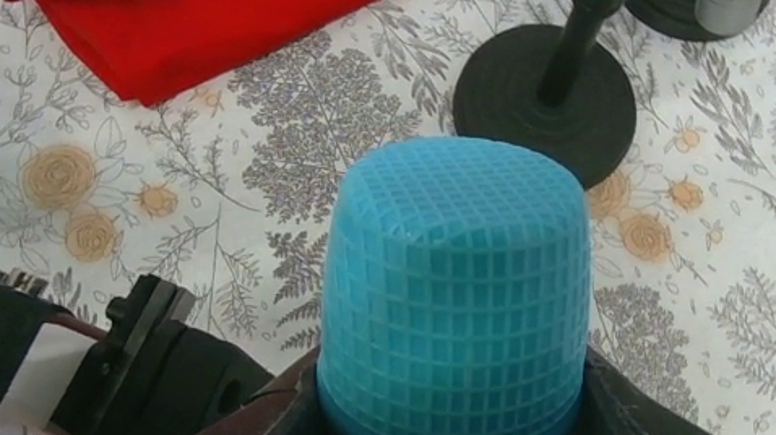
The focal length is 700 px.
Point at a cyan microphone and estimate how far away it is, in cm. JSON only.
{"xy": [458, 244], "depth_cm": 9.6}
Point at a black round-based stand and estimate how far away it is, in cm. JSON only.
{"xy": [578, 130], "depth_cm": 40.5}
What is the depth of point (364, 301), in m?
0.103
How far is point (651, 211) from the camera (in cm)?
41.4
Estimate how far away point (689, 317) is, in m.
0.398
